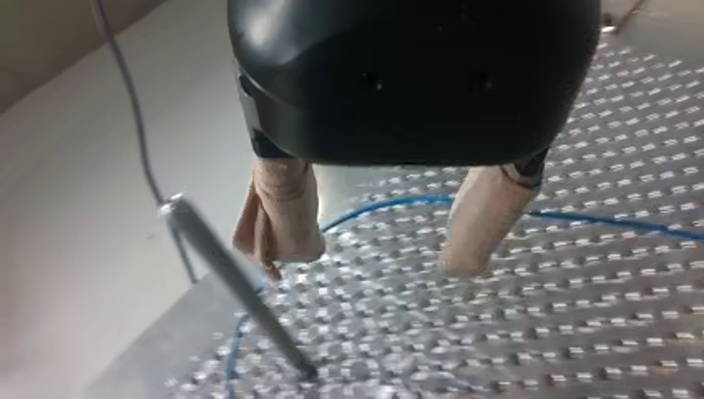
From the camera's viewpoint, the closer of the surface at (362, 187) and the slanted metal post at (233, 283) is the slanted metal post at (233, 283).
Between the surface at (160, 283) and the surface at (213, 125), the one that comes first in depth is the surface at (160, 283).
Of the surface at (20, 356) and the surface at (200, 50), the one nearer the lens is the surface at (20, 356).
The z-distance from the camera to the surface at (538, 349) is 28.5 centimeters.
